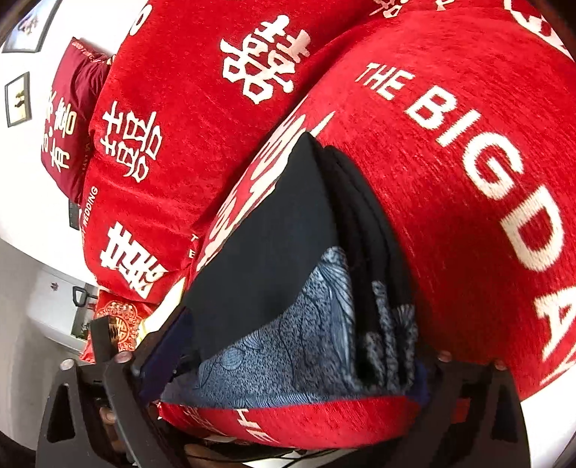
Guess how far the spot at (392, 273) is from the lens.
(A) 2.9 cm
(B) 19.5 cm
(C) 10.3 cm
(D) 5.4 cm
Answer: C
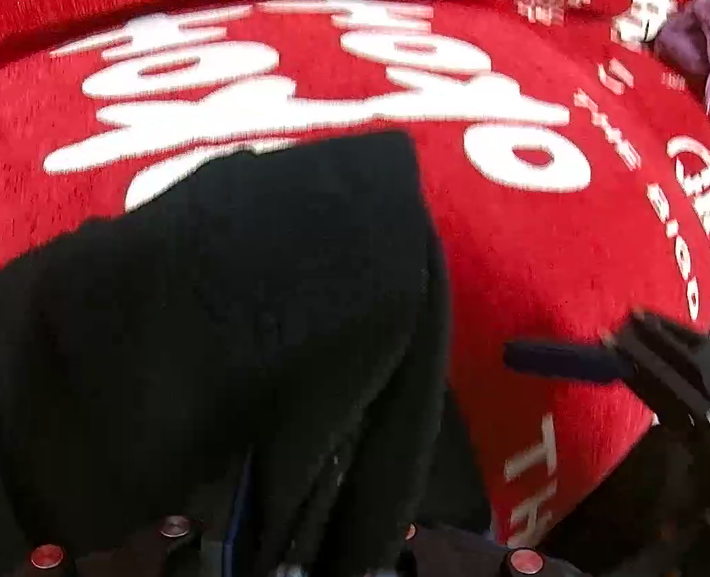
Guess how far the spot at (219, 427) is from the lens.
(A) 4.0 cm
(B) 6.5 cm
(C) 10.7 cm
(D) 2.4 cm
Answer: C
